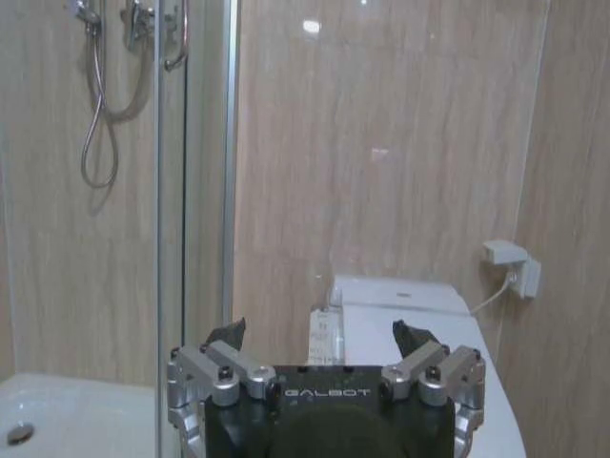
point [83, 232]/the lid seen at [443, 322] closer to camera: The lid seen at [443, 322].
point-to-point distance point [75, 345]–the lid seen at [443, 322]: 134.0 centimetres.
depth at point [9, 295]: 117.6 centimetres.
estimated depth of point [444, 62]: 111.1 centimetres.
